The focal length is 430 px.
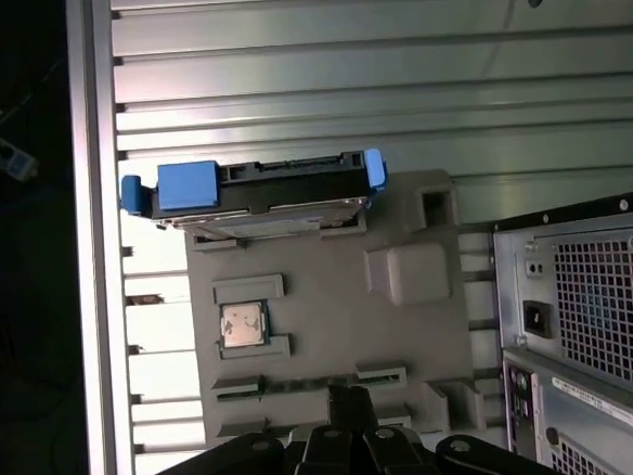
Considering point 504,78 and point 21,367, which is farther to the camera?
point 21,367

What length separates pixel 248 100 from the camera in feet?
1.170

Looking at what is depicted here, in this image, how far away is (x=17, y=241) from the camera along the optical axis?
44.69 inches

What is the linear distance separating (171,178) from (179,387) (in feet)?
0.712

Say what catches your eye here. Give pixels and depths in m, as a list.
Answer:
- grey fixture tray [402,335]: 0.342 m
- small square processor chip [242,325]: 0.330 m
- computer case [586,303]: 0.253 m

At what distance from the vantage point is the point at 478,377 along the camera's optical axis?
34.8 centimetres

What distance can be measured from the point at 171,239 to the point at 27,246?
102.5cm

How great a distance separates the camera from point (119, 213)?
1.153ft

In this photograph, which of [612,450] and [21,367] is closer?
[612,450]

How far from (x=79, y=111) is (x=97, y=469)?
291 mm

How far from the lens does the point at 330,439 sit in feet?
0.350

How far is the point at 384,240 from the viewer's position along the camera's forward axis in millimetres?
344

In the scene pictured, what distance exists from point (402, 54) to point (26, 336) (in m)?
1.215

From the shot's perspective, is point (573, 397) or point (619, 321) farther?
point (573, 397)

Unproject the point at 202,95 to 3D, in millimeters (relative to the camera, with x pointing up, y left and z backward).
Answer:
(118, 95, -356)

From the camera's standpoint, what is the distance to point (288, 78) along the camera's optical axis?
14.09 inches

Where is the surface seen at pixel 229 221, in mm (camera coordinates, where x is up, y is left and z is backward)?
(8, 44, -215)

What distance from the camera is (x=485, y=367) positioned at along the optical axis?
13.68 inches
